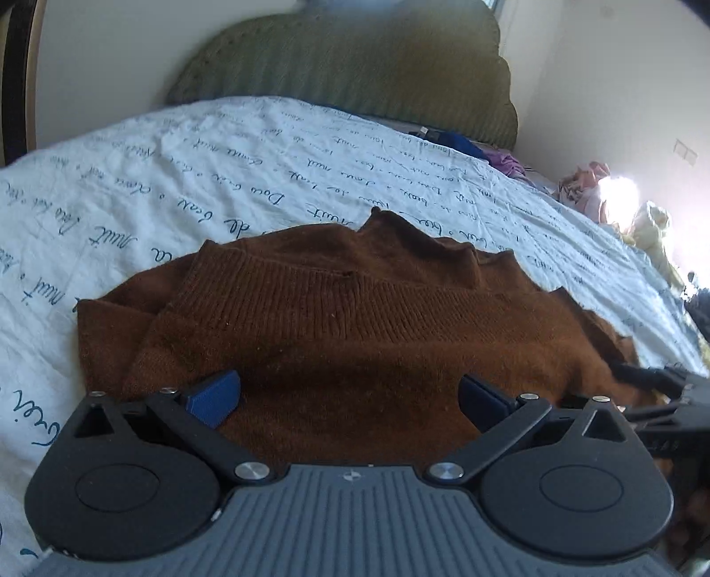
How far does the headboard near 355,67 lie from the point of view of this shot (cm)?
97.9 centimetres or so.
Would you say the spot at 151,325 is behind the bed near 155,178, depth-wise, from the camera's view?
Nope
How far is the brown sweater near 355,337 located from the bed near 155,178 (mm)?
The distance is about 242 millimetres.
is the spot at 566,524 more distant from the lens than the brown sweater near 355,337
Nope
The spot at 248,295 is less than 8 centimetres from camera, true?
Nope
